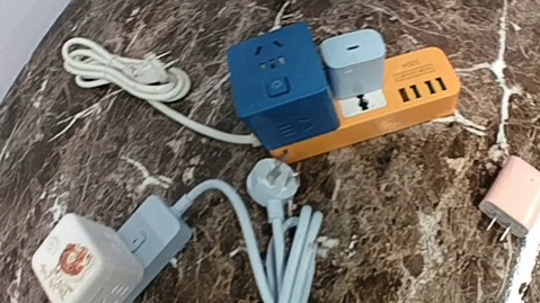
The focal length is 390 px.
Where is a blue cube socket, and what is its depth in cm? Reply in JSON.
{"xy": [282, 90], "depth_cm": 23.1}
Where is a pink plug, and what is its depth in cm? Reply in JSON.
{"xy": [514, 201], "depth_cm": 23.3}
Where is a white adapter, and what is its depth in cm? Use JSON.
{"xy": [86, 270], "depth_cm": 22.6}
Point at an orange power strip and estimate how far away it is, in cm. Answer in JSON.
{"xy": [422, 85], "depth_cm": 27.7}
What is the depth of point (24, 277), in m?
0.340
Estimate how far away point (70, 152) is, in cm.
38.3
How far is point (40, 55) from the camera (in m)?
0.473
